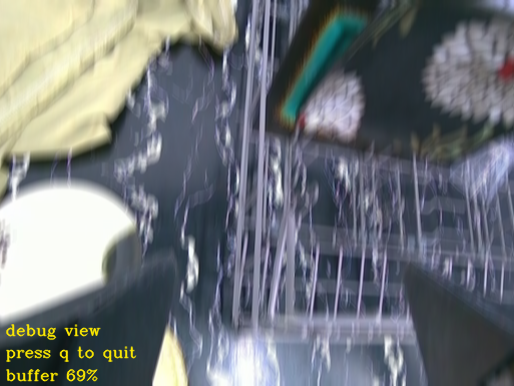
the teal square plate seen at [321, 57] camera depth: 14.1 inches
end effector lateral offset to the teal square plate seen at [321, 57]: right 0.9 inches
